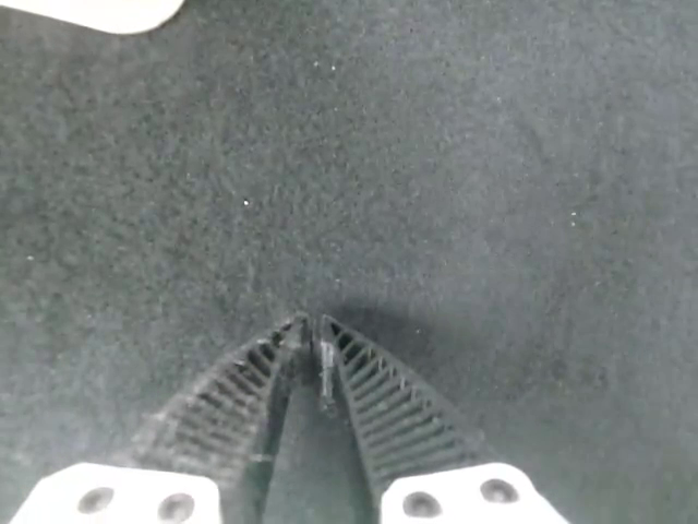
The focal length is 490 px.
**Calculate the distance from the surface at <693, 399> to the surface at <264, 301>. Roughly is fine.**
0.13 meters

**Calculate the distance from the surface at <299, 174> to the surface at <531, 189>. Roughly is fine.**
0.07 meters

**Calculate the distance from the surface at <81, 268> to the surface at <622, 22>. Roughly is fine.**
0.17 meters

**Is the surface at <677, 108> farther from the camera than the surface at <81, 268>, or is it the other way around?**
the surface at <677, 108>

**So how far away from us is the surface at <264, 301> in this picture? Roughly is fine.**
0.13 meters

